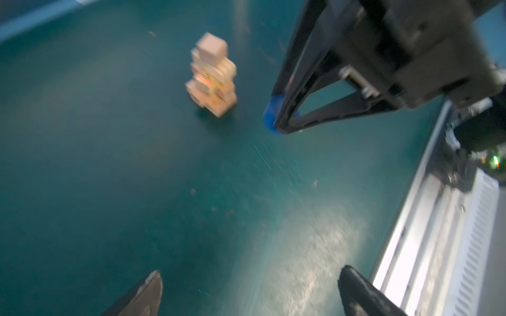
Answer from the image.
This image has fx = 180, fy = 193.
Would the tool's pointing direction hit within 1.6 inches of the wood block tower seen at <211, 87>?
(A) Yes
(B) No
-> B
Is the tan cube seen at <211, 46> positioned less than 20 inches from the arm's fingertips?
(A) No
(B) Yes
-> B
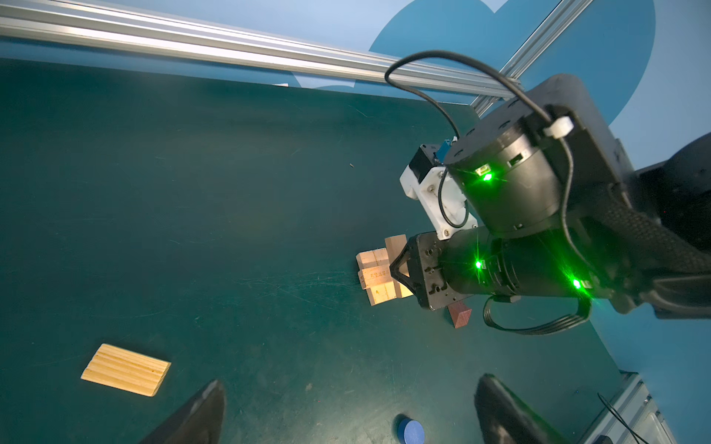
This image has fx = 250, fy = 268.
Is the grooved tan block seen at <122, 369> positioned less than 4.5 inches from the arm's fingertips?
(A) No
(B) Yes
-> A
